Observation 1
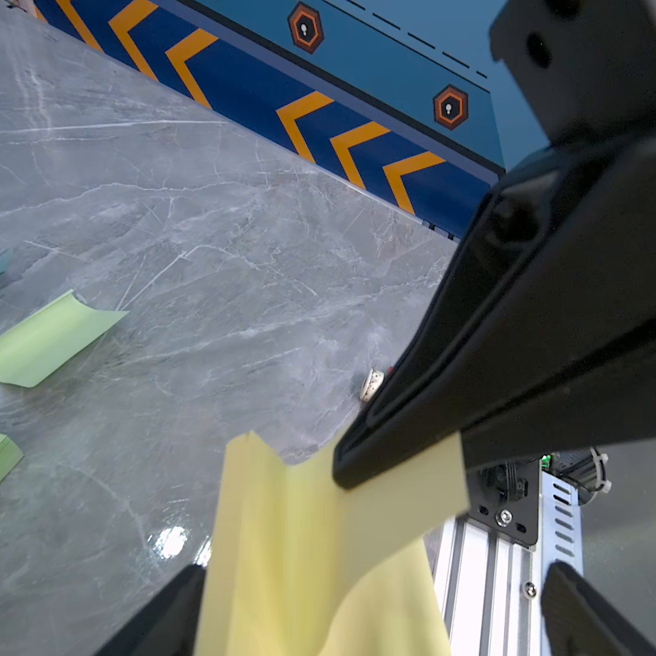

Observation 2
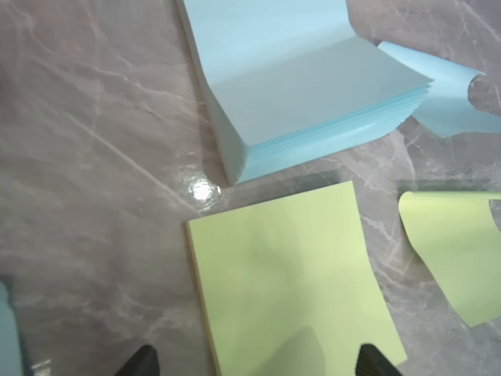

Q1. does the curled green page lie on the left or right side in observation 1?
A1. Left.

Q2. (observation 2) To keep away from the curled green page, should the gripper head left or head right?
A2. Left.

